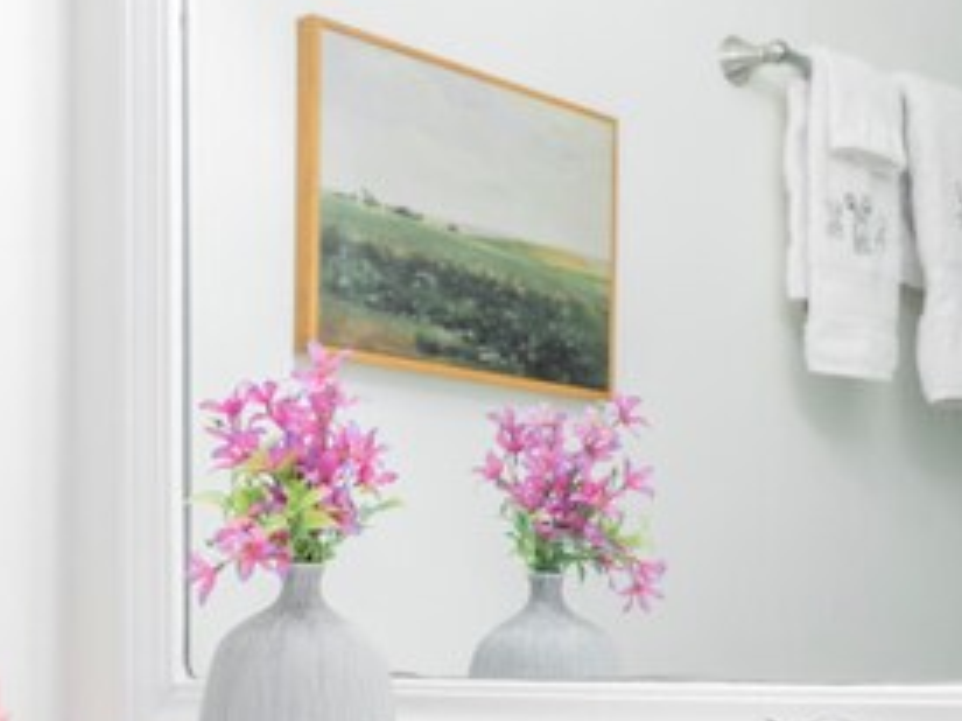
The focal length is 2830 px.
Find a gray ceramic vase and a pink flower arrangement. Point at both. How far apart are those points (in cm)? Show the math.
Gray ceramic vase: pixel (285, 708), depth ≈ 166.5 cm
Pink flower arrangement: pixel (288, 474), depth ≈ 169.9 cm
Offset across the image ≈ 14.0 cm
Depth offset = 169.9 − 166.5 = 3.4 cm
Total distance = √(offset across the image² + depth offset²) = √(14.0² + 3.4²) = 14.4 cm
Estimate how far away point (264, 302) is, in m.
1.873
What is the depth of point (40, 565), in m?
1.873
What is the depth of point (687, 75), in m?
1.756
